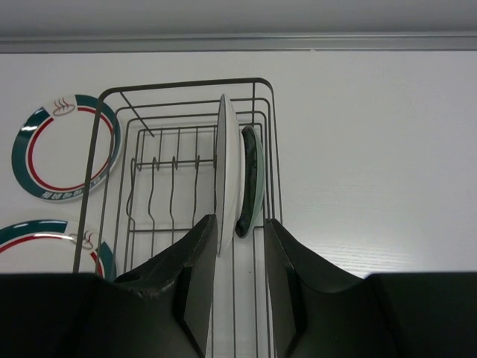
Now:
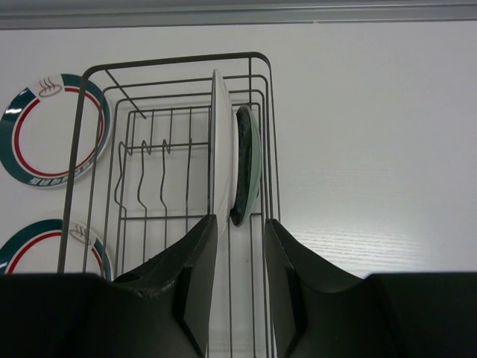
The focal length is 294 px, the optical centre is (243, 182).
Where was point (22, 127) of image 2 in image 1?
[36, 144]
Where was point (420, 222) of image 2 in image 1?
[413, 235]
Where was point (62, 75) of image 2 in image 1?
[76, 96]
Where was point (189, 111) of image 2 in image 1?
[196, 130]
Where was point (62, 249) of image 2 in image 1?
[77, 258]
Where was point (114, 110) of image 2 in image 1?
[125, 128]
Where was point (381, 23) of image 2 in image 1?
[373, 52]
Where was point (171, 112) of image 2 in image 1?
[178, 131]
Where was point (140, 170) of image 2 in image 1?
[150, 185]
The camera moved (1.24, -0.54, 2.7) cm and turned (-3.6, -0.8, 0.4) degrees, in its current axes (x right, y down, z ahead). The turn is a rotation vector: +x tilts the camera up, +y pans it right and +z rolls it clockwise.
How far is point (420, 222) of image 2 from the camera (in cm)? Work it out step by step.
In image 1: (413, 235)
Lens distortion: small
With the camera's turn undone = (413, 235) rotated by (3.6, 0.8, -0.4) degrees = (417, 215)
Parallax in y = 215 - 222 = -7 px, too small to triangulate
Depth ≈ 40.3 cm
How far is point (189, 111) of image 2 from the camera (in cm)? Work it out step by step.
In image 1: (196, 130)
Lens distortion: small
With the camera's turn undone = (196, 130) rotated by (3.6, 0.8, -0.4) degrees = (199, 111)
Parallax in x = 199 - 189 = 10 px
Pixels from centre = 199 - 243 = -44 px
Depth = (focal length × move right - pixels from centre × move ahead) / parallax = (294 × 1.24 - (-44) × 2.7) / 10 = (364.56 - (-118.8)) / 10 = 483.36 / 10 = 48.3 cm
